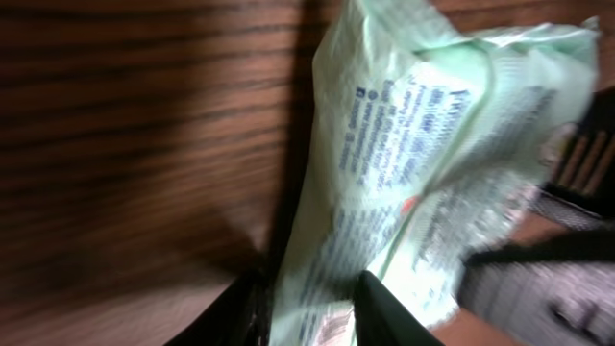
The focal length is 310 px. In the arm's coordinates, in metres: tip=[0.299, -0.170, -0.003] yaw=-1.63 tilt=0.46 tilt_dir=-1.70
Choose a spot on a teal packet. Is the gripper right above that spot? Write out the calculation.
Teal packet: pixel (445, 102)
Going straight down, the gripper lands at: (305, 284)
Offset right in the image ≈ 0.019 m
Offset up in the image ≈ 0.059 m
Image right, in the arm's axes = (cos(yaw), sin(yaw)) = (cos(-1.63), sin(-1.63)) = (-0.059, -0.998)
Image up, in the arm's axes = (-sin(yaw), cos(yaw)) = (0.998, -0.059)
Move = offset right * image right + offset up * image up = 0.019 * (-0.059, -0.998) + 0.059 * (0.998, -0.059) = (0.058, -0.022) m
Goal = tip + move = (0.299, -0.170) + (0.058, -0.022) = (0.357, -0.192) m
Distance to move = sqrt(0.058^2 + (-0.022)^2) = 0.062 m
Lined up (within 0.02 m)? 0.062 >= 0.02, so no
